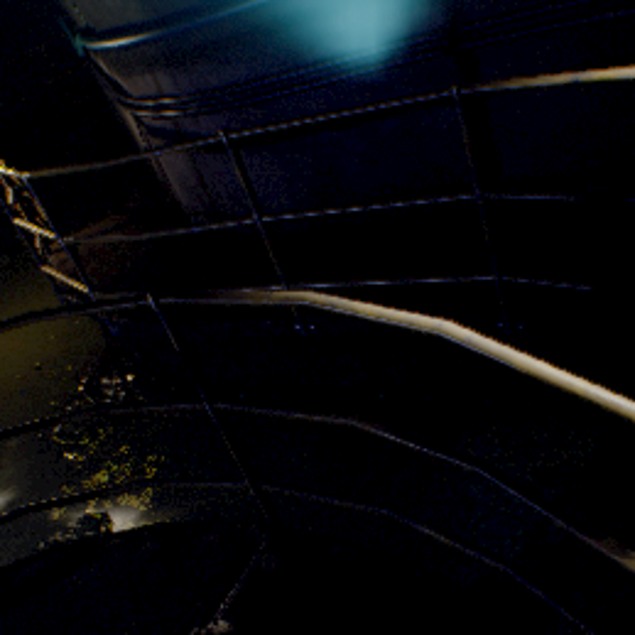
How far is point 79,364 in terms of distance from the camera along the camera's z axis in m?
8.31

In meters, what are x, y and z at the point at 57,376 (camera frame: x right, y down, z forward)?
(-2.74, 0.70, 8.25)

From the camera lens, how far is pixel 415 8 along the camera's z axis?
204 inches

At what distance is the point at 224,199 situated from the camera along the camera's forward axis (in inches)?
269

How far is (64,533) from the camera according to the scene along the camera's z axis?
5450mm

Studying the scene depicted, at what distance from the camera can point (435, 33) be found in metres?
5.15

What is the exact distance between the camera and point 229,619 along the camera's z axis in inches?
122

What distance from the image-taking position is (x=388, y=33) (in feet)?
17.6

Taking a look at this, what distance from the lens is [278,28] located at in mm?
5618

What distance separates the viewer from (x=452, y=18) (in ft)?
16.7
